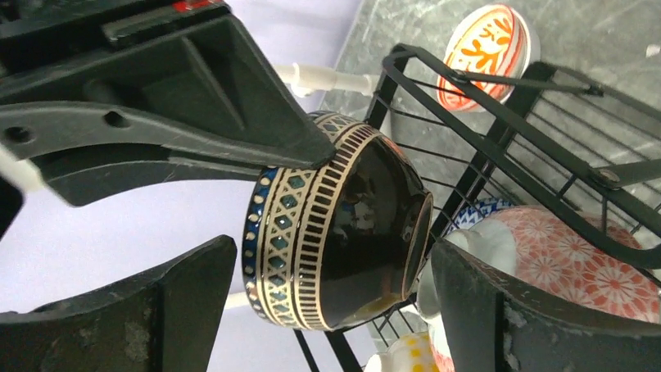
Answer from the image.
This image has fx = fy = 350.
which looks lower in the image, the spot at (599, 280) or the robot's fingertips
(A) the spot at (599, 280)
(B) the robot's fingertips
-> (A) the spot at (599, 280)
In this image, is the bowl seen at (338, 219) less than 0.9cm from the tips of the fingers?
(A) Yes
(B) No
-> (B) No
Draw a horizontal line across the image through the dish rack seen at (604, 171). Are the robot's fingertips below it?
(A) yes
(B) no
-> (A) yes
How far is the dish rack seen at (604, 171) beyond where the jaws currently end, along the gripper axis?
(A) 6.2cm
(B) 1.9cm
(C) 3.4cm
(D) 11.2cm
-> (B) 1.9cm
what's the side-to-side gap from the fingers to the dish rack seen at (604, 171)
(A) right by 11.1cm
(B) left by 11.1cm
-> (A) right by 11.1cm
